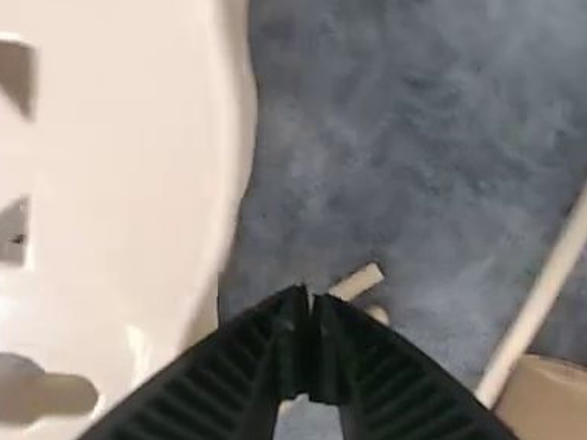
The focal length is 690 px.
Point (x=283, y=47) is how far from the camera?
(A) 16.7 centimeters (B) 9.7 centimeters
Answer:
A
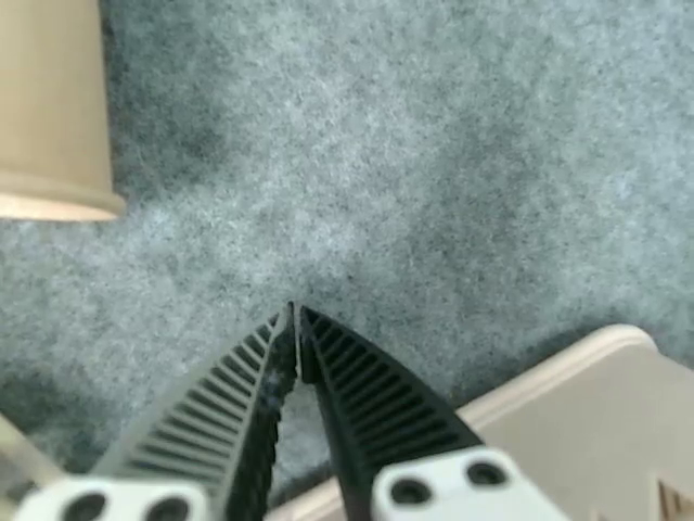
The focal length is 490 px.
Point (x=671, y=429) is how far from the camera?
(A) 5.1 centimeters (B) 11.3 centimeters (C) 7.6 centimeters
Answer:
B
